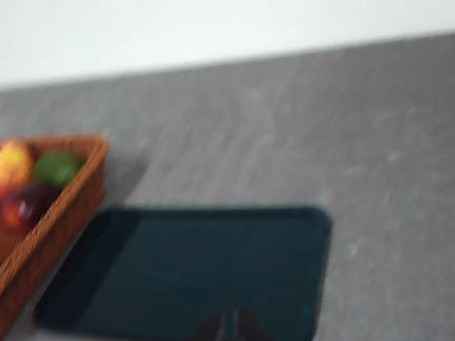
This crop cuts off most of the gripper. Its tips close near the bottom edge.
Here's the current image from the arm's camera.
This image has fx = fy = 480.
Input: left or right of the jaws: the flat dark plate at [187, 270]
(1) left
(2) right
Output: 1
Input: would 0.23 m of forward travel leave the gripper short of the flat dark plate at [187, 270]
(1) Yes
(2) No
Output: 1
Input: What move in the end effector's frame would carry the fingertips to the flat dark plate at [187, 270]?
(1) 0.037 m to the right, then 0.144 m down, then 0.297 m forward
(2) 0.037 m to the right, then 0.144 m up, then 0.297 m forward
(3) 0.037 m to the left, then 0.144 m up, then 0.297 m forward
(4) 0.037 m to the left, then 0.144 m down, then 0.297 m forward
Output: 4
